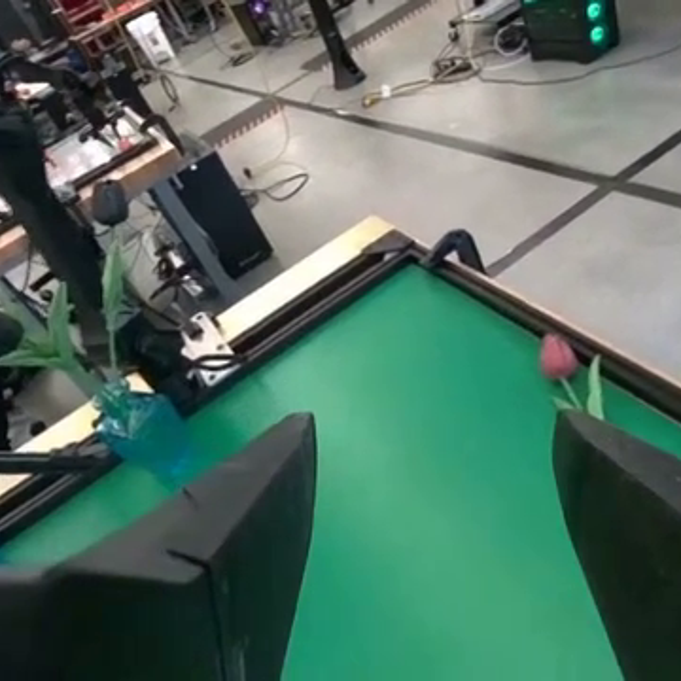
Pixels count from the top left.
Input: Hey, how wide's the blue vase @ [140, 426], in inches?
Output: 3.2 in
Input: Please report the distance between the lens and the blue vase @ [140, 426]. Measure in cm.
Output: 67.2 cm
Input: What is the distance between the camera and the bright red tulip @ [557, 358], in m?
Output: 0.592 m
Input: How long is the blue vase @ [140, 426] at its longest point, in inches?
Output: 5.0 in
